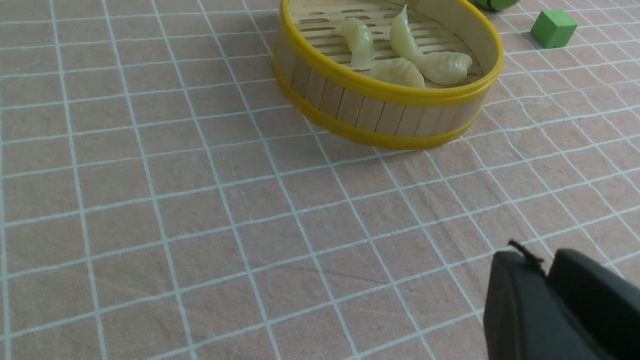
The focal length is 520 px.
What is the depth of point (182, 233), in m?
0.379
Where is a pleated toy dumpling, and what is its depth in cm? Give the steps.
Pixel: (395, 70)
Opposite edges: (373, 66), (422, 75)
Span in pixels = sqrt((422 - 373)^2 + (75 - 66)^2) = 50 px
Actual span: about 4.8 cm
Depth = focal length * actual span / span in pixels = 520 * 4.8 / 50 = 49.9 cm
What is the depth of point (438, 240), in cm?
43.0
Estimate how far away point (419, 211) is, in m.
0.448
